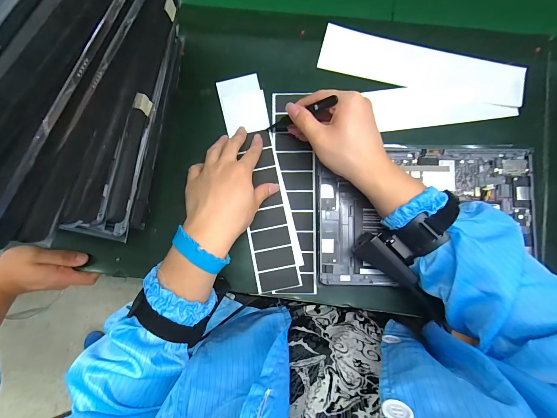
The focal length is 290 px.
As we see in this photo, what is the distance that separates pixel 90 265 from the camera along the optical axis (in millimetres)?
366

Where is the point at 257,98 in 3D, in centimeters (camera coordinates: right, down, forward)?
(-3.1, -15.3, 39.8)

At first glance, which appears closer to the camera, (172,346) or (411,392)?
(411,392)

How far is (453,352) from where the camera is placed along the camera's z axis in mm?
277

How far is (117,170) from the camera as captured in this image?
0.261 metres

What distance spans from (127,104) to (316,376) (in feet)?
0.971

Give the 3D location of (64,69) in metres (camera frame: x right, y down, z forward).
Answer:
(-0.113, -0.074, 0.145)

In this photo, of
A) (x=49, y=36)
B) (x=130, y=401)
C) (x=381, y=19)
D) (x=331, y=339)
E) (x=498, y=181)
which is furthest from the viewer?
(x=381, y=19)

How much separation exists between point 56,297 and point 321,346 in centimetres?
118.5

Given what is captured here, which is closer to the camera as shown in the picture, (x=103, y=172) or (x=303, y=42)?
(x=103, y=172)

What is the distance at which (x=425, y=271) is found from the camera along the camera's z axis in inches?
12.21

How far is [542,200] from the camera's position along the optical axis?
39.2 centimetres

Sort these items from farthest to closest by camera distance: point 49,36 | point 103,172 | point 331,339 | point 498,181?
point 498,181 → point 331,339 → point 103,172 → point 49,36

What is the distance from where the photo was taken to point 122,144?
261mm

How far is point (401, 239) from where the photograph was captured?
319 millimetres

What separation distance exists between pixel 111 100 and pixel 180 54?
0.213 metres

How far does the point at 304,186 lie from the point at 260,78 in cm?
16.2

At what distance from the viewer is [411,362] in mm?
249

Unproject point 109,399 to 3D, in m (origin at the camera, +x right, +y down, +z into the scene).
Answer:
(-0.160, 0.181, 0.259)

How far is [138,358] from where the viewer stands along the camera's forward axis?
0.817 ft

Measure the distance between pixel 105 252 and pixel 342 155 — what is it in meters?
0.325

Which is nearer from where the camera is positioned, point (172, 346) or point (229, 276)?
point (172, 346)

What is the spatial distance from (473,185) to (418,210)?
0.129 meters
